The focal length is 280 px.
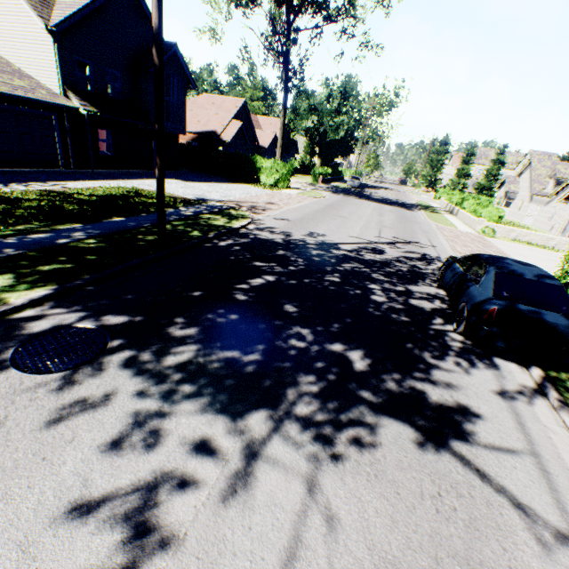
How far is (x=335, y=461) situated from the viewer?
327 cm

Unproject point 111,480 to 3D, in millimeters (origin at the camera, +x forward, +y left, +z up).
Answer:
(2732, 1661, -1883)

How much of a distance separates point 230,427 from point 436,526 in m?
2.36

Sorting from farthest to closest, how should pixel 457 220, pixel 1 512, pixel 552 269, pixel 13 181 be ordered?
pixel 457 220 → pixel 552 269 → pixel 13 181 → pixel 1 512

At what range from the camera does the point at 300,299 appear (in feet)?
22.4

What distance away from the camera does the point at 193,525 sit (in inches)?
99.1

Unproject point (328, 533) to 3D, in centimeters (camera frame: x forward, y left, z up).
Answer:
(263, -41, -230)

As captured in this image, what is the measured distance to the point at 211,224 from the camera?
1116 centimetres

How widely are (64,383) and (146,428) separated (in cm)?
133

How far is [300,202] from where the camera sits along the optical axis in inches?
816

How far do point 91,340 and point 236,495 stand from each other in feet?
10.7

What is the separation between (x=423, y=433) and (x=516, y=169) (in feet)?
305

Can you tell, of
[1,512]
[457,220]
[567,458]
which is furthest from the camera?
[457,220]

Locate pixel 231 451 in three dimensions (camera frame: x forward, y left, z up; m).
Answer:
(3.18, 0.59, -1.87)

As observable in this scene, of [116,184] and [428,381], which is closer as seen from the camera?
[428,381]

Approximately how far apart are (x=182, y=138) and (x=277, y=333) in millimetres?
33368

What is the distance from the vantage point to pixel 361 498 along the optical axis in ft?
9.70

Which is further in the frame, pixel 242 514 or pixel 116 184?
pixel 116 184

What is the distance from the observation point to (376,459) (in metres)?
3.38

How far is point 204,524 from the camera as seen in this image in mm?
2541

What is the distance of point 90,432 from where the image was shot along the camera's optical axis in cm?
312

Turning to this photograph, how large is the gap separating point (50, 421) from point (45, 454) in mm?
416

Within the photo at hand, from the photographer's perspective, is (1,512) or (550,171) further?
(550,171)
